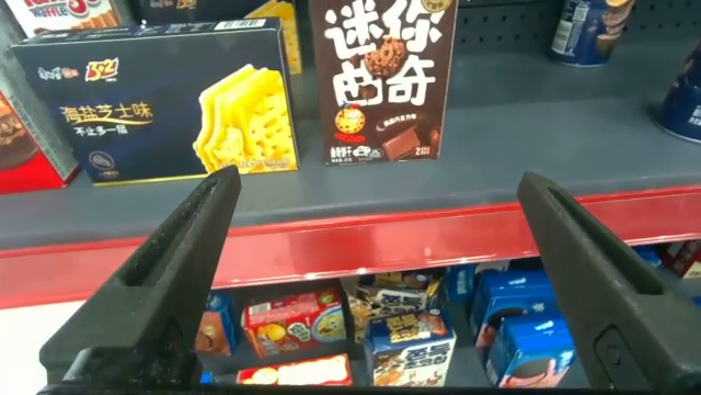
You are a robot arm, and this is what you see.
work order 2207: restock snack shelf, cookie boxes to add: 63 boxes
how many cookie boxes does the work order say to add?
63 boxes
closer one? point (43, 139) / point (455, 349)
Point (43, 139)
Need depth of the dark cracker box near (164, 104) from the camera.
23.7 cm
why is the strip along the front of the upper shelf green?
it's not green, it's red
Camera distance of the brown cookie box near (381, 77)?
23.9 cm
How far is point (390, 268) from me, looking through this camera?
24.6 cm
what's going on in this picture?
a gripper's two dark fingers are reaching toward store-style shelves stocked with boxed snacks and a few blue cans.
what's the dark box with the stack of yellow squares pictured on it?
it's a box of crackers.
